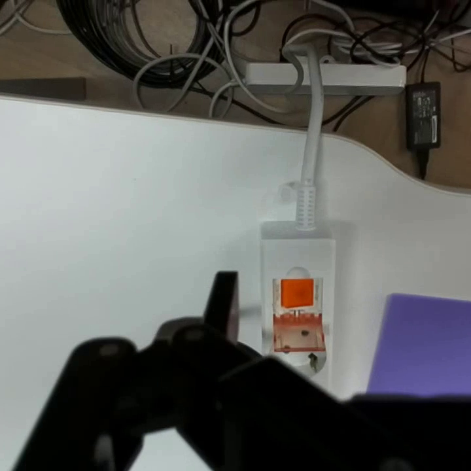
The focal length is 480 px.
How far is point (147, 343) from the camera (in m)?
0.37
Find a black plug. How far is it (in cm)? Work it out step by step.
Location: (421, 92)
Edges: (406, 130), (440, 130)
Span in the image = 440 - 406 = 34 px
Physical span ≈ 7.1 cm
Depth = focal length × physical span / span in the image = 480 × 7.1 / 34 = 100.2 cm
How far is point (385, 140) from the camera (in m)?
1.09
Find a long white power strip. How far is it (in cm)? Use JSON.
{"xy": [351, 79], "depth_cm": 95.4}
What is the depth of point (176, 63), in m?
0.98
